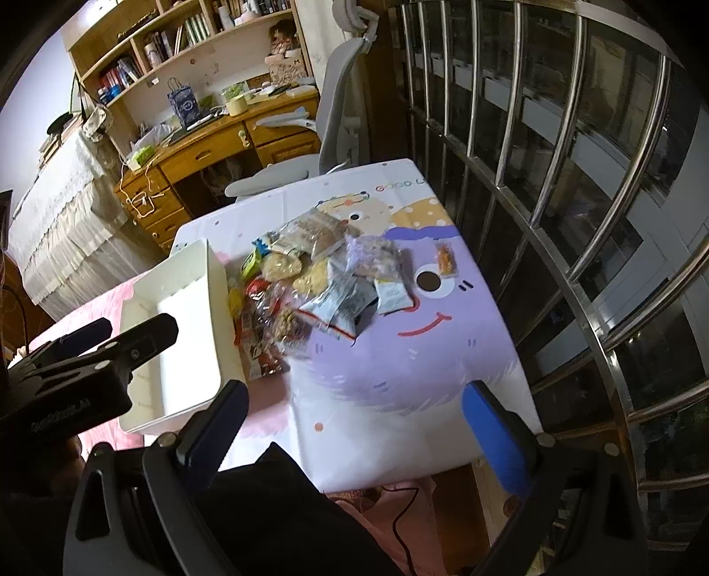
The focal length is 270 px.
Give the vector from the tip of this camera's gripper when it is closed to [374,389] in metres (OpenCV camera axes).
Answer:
(0.024, 0.077, 0.224)

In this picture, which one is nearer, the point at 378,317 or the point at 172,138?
the point at 378,317

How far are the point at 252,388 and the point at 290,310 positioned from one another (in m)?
0.13

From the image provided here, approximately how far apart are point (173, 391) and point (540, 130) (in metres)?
0.75

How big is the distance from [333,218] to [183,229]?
469 millimetres

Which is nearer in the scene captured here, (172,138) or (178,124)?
(172,138)

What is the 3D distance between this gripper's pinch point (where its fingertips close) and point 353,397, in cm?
24.0

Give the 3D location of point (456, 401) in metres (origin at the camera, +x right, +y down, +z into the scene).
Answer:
(0.134, 0.127, 0.327)

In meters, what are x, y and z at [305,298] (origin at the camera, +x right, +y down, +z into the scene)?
(-0.079, -0.010, 0.425)

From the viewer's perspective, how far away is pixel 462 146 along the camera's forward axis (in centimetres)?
51.1

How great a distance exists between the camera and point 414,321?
1.288ft

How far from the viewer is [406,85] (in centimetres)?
65.4

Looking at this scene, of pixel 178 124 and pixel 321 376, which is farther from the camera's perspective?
pixel 178 124

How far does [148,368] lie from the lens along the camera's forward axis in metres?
0.41

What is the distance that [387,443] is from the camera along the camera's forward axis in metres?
0.32

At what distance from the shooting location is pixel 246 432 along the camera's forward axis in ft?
1.13

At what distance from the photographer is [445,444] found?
0.30 m

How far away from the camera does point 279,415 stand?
0.35m

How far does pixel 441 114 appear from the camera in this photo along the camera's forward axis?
1.788 feet

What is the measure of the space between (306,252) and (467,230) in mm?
431

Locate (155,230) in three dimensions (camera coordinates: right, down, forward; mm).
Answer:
(-1164, -438, 1221)

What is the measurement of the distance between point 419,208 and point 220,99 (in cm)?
153.1

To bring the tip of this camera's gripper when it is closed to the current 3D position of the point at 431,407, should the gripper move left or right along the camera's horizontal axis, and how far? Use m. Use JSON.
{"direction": "right", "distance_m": 0.098}

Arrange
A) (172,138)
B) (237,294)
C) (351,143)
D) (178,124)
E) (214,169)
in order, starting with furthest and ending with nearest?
(214,169) > (178,124) > (172,138) > (351,143) > (237,294)

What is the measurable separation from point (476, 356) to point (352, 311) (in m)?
0.19

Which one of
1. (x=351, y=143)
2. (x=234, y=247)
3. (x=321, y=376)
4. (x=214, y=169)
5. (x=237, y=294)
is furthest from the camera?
(x=214, y=169)

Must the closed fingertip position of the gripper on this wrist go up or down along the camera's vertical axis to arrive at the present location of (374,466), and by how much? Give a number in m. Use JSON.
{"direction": "down", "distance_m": 0.169}
